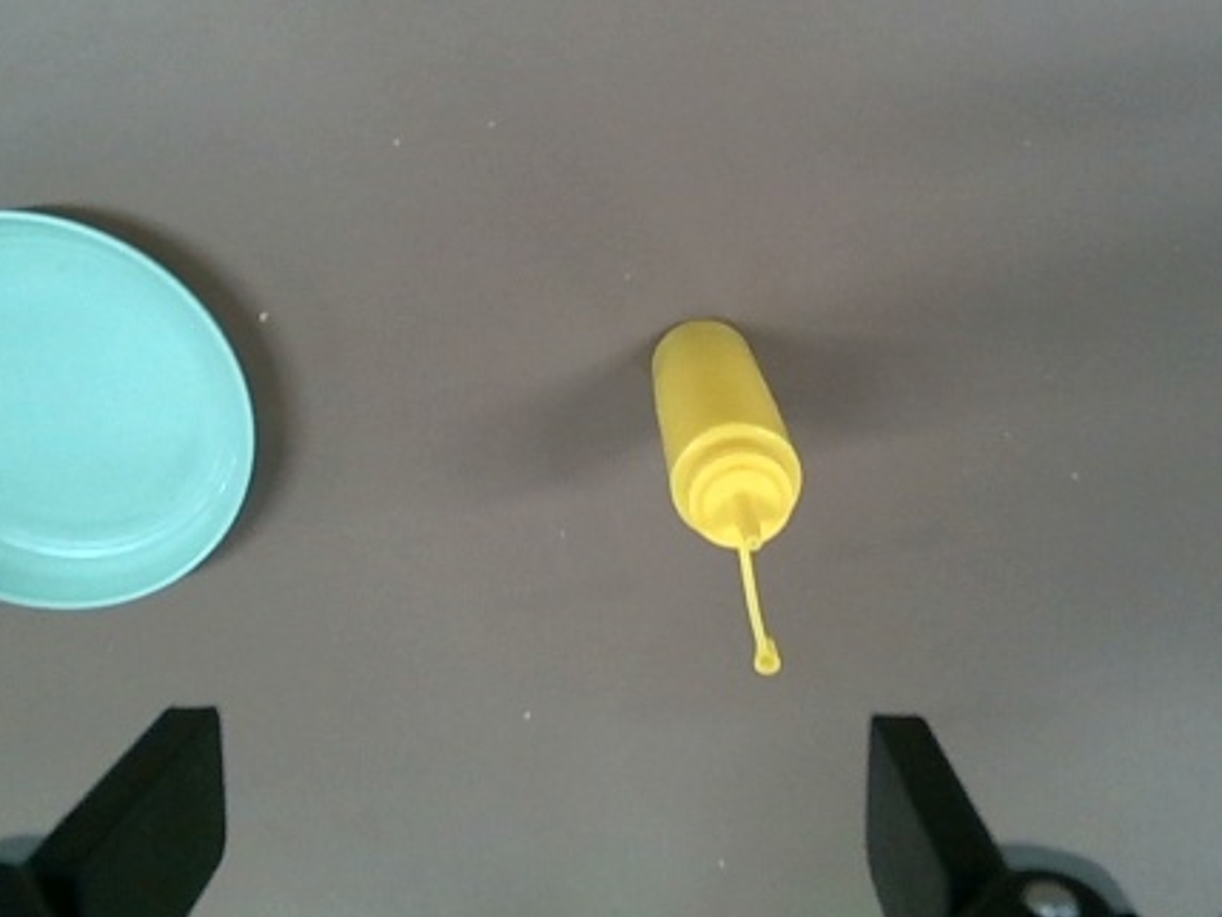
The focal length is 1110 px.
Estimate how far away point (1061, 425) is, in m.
0.548
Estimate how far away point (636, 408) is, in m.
0.540
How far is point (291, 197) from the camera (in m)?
0.502
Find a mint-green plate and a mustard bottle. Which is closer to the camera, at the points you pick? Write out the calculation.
Mint-green plate: at (32, 405), depth ≈ 52.5 cm
Mustard bottle: at (724, 434), depth ≈ 39.9 cm
Comparison: 39.9 < 52.5
Closer: mustard bottle
